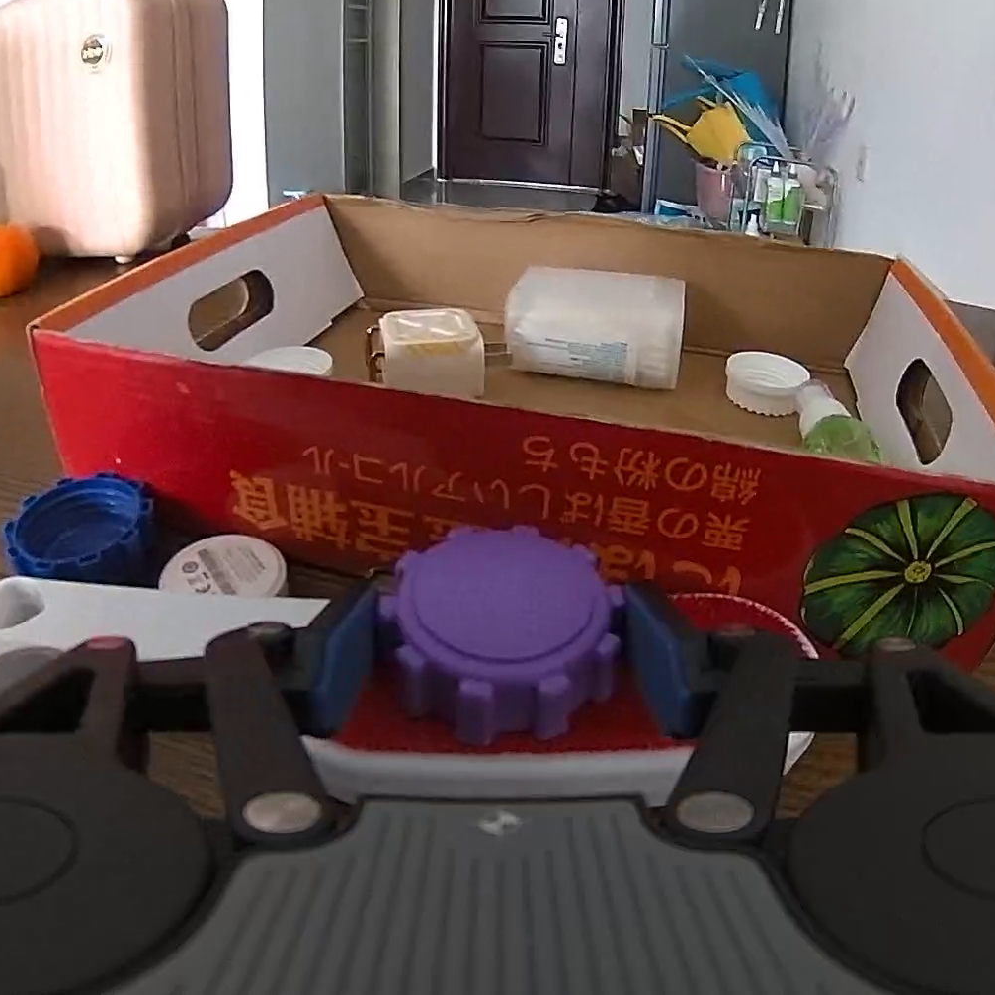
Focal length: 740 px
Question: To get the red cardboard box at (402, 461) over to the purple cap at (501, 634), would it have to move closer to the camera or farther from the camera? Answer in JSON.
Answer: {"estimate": "closer"}

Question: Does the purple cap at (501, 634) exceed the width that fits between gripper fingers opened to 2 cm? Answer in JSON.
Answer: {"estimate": true}

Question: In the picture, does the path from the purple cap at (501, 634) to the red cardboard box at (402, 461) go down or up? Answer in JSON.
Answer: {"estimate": "up"}

